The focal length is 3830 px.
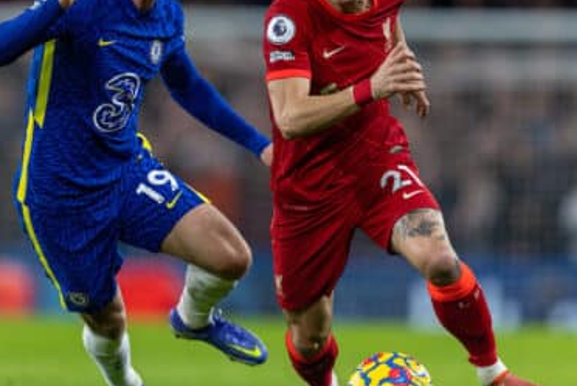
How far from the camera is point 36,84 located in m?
18.2

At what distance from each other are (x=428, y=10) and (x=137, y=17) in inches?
1053

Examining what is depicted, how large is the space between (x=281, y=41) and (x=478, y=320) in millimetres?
1558

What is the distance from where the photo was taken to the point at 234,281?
18.6 metres

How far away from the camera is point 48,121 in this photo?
1831 cm

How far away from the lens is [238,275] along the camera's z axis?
18472 mm

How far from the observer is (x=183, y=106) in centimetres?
1983

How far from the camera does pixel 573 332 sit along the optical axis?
38.3 metres

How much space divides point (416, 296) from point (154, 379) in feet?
43.4

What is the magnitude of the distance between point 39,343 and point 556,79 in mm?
7961

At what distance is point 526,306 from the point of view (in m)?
39.3

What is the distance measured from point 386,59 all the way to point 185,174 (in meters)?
23.4

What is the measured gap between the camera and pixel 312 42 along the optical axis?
17.9 metres

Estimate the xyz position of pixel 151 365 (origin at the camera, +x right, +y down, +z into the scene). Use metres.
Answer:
(-1.05, 1.32, 29.35)

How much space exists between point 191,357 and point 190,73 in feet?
40.2

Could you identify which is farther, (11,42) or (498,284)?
(498,284)

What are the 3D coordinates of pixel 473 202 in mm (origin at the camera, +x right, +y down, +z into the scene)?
(1879, 94, 38843)

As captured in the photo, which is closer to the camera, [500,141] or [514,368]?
[514,368]

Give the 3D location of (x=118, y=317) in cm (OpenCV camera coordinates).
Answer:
(-84, 61, 1889)

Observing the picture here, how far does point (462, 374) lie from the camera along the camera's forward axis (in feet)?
92.0

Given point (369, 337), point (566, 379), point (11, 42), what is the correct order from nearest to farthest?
point (11, 42)
point (566, 379)
point (369, 337)

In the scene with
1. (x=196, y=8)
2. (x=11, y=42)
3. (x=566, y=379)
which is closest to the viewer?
(x=11, y=42)

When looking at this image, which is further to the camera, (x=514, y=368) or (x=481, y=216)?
(x=481, y=216)
